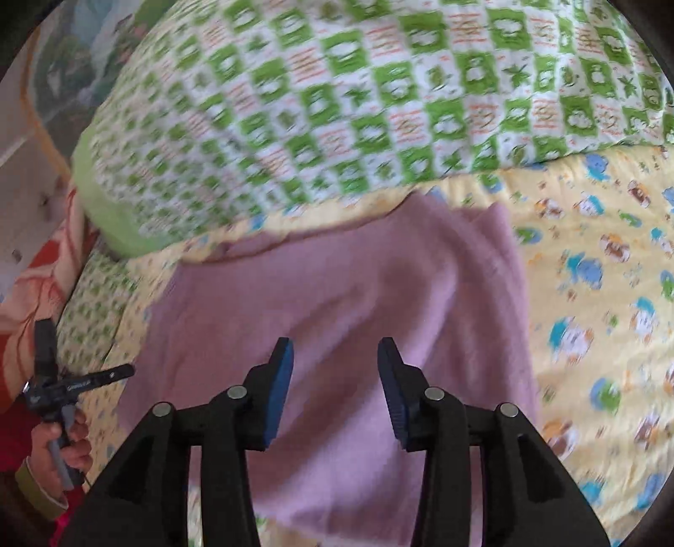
Q: Tell me the distance between the camera and the soft mauve knitted garment at x=337, y=286. (Unit: m)
Not visible? Then just say "none".
A: 0.215 m
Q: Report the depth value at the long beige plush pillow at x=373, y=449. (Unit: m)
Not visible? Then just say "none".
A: none
